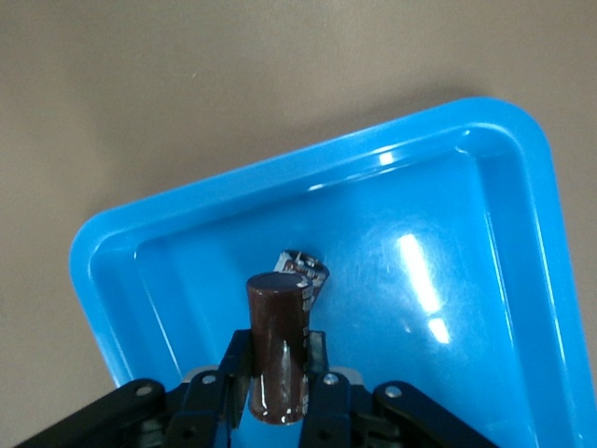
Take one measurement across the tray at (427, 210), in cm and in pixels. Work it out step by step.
Real size: about 25.9 cm
Edges: (101, 350), (570, 265)
Size in pixels = sqrt((570 - 101)^2 + (350 - 265)^2) = 477 px
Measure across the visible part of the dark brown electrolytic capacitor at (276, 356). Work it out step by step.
Real size: about 6.2 cm
Edges: (273, 423), (280, 273)
Size in pixels = sqrt((280 - 273)^2 + (423 - 273)^2) = 150 px
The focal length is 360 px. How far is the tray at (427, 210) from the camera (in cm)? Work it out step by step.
Distance = focal length * real size / size in pixels = 360 * 25.9 / 477 = 19.5 cm
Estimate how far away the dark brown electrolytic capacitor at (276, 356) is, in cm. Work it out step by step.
Distance = focal length * real size / size in pixels = 360 * 6.2 / 150 = 14.9 cm
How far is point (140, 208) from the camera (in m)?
0.191
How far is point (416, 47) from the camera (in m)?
0.194
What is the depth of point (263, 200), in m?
0.205
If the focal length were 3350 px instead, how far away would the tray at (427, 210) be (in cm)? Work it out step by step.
Distance = focal length * real size / size in pixels = 3350 * 25.9 / 477 = 181.9 cm
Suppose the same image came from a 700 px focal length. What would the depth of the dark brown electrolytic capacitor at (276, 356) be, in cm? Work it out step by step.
Distance = focal length * real size / size in pixels = 700 * 6.2 / 150 = 28.9 cm
